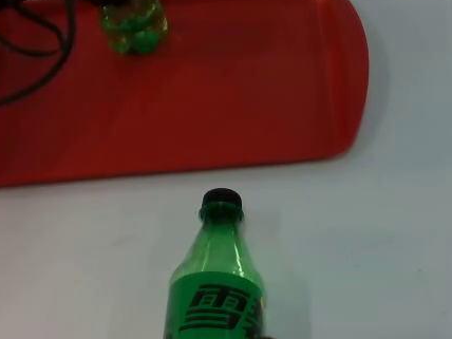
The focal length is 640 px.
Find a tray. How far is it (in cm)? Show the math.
Location: (258, 76)
Opposite edges: (39, 91), (367, 64)
Size in the image = √((367 - 39)² + (91 - 64)²) = 329 px
Physical size ≈ 30.2 cm
Depth = focal length × physical size / size in the image = 640 × 30.2 / 329 = 58.7 cm
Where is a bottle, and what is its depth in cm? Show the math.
Location: (215, 303)
Opposite edges: (167, 311), (262, 323)
Size in the image = √((262 - 167)² + (323 - 311)²) = 96 px
Physical size ≈ 5.7 cm
Depth = focal length × physical size / size in the image = 640 × 5.7 / 96 = 38.0 cm
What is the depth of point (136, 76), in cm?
60.5
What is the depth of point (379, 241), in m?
0.47
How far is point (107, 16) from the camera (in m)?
0.60
